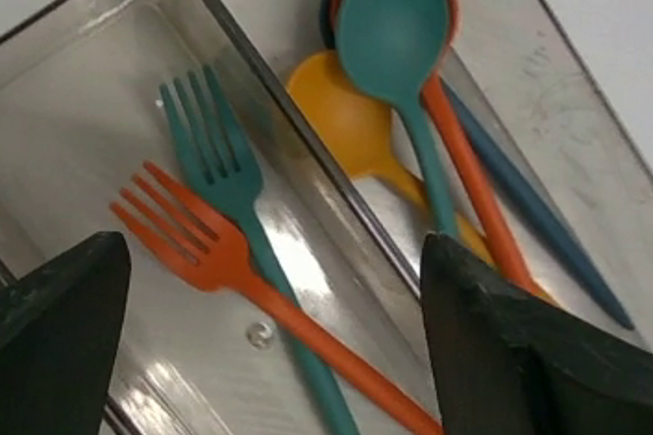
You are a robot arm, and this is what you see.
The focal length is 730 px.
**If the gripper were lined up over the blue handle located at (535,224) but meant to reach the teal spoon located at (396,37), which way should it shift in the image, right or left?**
left

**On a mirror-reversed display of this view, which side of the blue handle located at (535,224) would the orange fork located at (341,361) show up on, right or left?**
right

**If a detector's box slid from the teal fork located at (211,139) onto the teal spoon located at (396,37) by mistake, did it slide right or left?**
right

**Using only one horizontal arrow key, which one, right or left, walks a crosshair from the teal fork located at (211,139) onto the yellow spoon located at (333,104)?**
right

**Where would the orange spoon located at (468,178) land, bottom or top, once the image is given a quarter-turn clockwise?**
bottom

